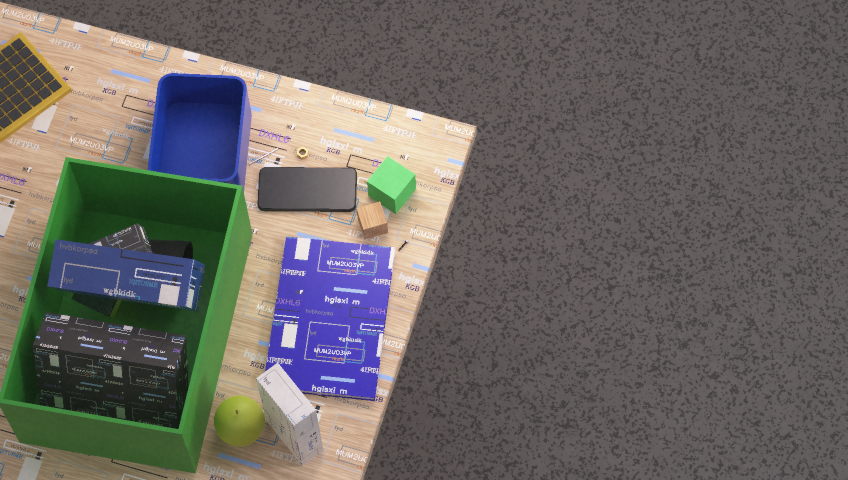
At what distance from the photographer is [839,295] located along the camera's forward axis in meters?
4.080

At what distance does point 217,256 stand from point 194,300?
0.210 m

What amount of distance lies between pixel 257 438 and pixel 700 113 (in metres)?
1.297

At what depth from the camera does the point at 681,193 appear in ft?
13.669

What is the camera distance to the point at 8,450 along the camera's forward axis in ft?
10.915

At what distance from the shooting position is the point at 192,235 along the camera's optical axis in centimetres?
345.5

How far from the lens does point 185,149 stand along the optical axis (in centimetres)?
351.4

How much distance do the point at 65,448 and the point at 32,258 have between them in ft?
1.017

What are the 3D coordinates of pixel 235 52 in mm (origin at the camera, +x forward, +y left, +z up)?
(4302, 350, 348)

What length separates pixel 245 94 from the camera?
3.453 meters

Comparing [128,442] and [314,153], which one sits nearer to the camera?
[128,442]

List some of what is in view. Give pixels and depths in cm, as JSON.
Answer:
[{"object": "block", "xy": [391, 184], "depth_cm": 342.9}, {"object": "cube", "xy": [372, 220], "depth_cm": 342.2}]

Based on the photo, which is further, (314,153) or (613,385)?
(613,385)

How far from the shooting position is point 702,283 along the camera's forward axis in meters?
4.094

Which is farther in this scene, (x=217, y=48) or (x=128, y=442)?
(x=217, y=48)

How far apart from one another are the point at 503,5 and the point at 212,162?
1003 mm

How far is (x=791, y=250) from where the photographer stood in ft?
13.506

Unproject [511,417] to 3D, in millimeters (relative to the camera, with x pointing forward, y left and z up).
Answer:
(4000, -151, -307)
